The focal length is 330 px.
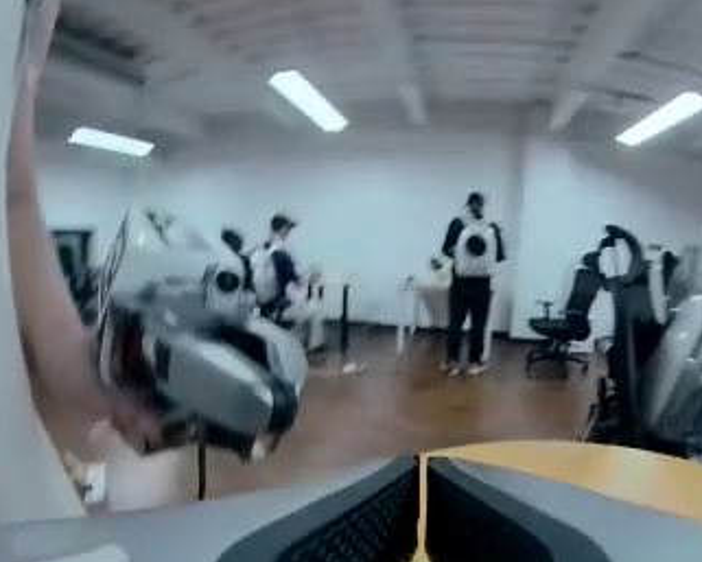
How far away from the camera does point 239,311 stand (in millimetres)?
236

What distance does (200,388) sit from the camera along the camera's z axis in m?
0.161

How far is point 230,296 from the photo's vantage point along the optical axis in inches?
9.31

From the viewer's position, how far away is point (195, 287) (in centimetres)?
23.0

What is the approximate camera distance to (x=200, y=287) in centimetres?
23.2
